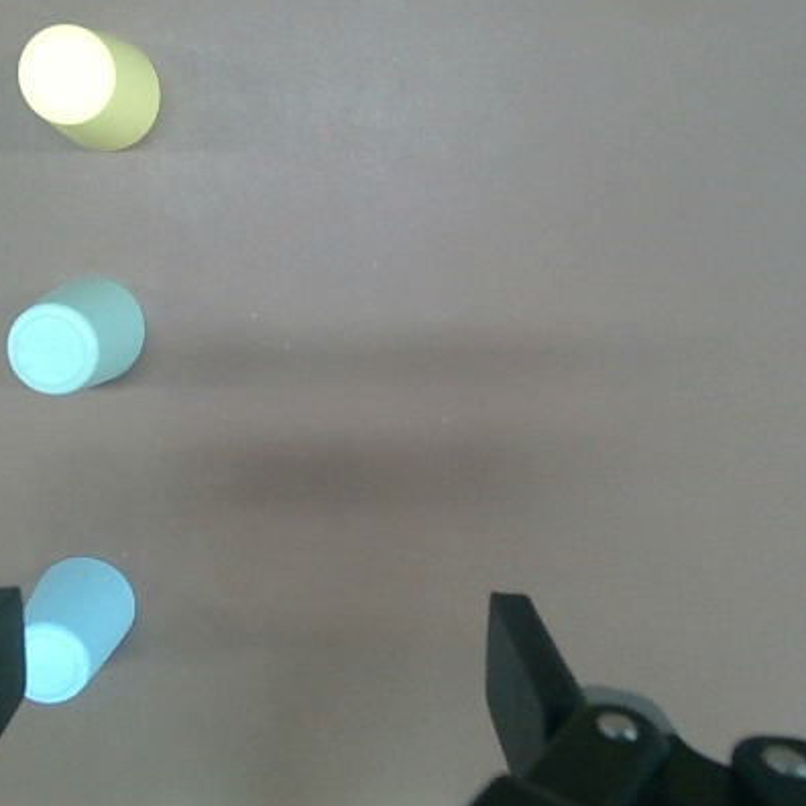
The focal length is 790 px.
Distance from the end of the fingers to the light blue tumbler near (78,336), please. [m] A rough figure will do. Format: JSON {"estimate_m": 0.34}
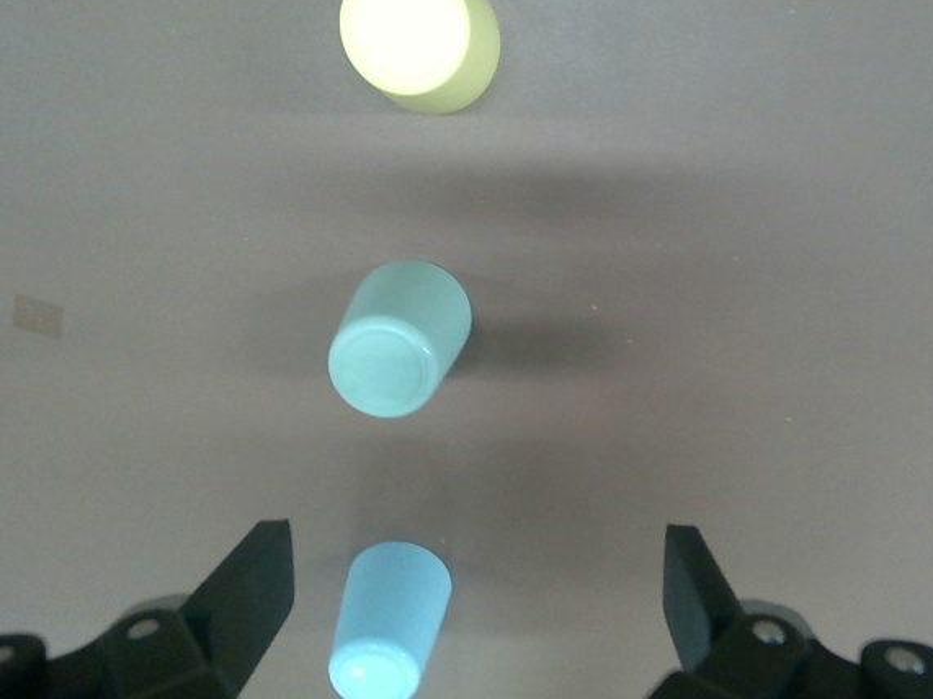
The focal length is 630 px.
Distance from the end of the fingers to the light blue tumbler near (397,588), please. [m] A rough figure will do. Format: JSON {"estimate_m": 0.30}
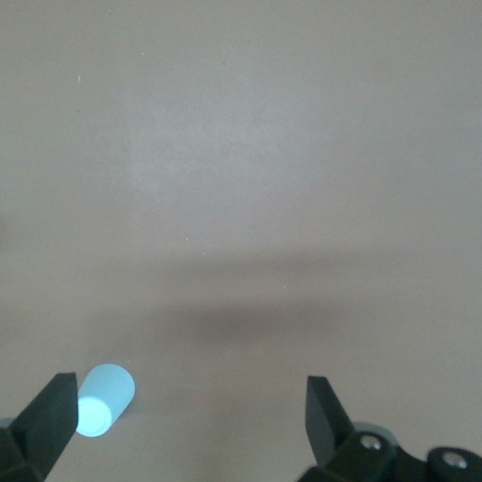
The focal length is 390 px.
Distance from the end of the fingers to the light blue tumbler near (105,394), please. [m] A rough figure will do. Format: JSON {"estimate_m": 0.40}
